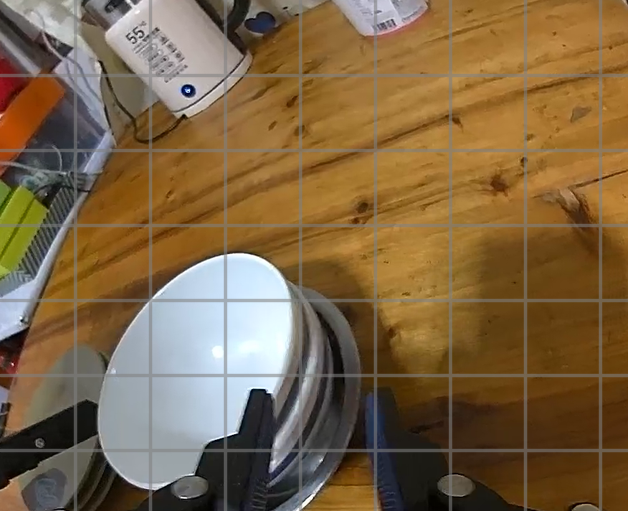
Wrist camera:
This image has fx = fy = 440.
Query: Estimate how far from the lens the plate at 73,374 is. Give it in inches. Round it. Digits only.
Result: 13
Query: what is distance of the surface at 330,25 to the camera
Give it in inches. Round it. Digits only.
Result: 21
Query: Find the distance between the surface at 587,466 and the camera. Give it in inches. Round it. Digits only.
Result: 5
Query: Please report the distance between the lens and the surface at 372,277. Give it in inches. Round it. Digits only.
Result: 10
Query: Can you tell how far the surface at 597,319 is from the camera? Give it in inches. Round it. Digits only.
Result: 6
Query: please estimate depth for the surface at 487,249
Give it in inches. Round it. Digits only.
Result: 9
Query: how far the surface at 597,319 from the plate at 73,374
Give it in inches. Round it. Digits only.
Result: 15
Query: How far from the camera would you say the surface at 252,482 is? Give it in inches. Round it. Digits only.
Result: 3
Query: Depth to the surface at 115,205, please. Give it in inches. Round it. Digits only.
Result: 22
